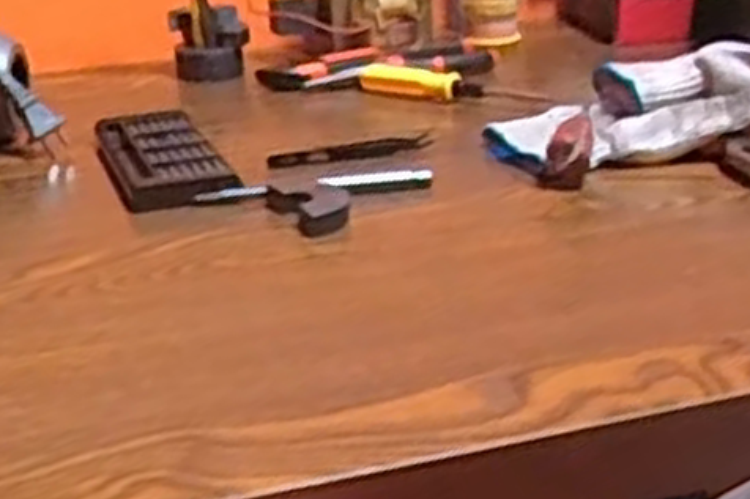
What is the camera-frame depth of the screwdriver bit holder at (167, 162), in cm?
77.5
